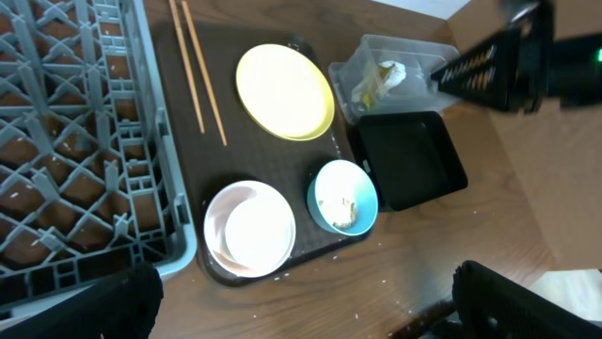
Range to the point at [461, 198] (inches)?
The point at [461, 198] sits about 27.7 in away.
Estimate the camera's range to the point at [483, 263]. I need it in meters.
That's 0.669 m.
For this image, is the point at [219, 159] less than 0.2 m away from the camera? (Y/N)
N
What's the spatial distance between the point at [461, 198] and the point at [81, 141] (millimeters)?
Best guess: 723 mm.
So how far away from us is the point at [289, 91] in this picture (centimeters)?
53.9 cm, roughly.
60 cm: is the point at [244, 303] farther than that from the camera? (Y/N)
N
